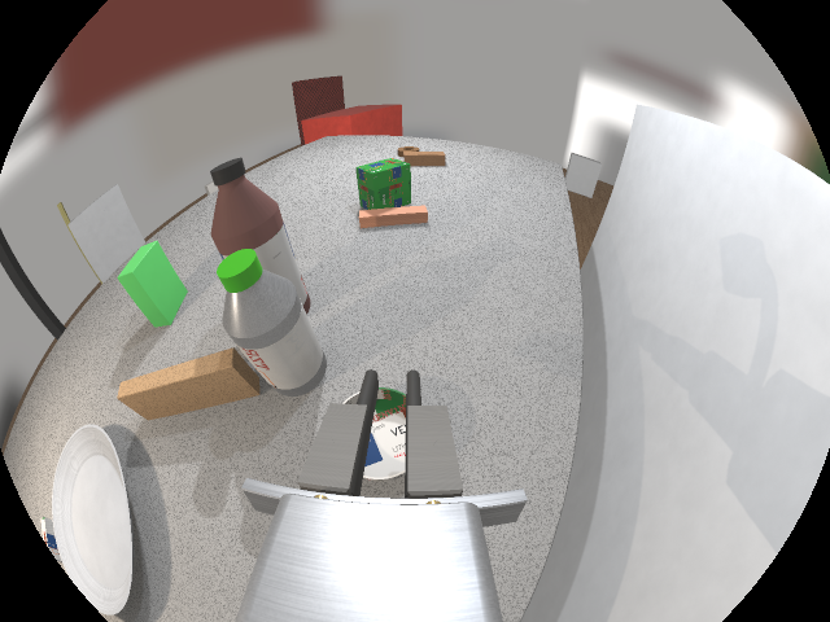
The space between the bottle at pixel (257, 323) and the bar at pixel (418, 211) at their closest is 9 inches.
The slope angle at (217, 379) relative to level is 89°.
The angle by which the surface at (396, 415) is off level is 0°.
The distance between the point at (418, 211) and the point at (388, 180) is 3 inches.
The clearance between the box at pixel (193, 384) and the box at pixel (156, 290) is 5 inches.
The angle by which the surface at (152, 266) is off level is 90°.
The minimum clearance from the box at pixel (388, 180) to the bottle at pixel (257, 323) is 10 inches.
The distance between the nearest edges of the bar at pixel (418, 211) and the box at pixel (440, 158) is 11 inches.
